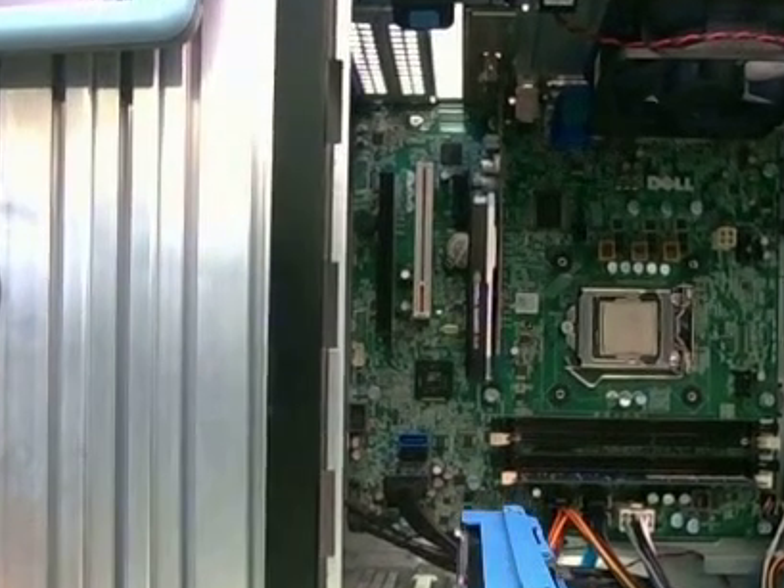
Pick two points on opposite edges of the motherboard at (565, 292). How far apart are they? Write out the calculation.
Physical size ≈ 20.7 cm
Opposite edges: (548, 509), (578, 138)
Size in the image = sqrt((578 - 548)^2 + (509 - 138)^2) = 372 px
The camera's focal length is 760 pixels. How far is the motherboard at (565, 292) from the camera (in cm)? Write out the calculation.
Distance from the camera = focal length * physical size / size in the image = 760 * 20.7 / 372 = 42.3 cm
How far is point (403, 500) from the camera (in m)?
0.379
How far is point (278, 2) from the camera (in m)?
0.272
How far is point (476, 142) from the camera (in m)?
0.428
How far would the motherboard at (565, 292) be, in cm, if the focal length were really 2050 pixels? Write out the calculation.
Distance from the camera = focal length * physical size / size in the image = 2050 * 20.7 / 372 = 114.1 cm
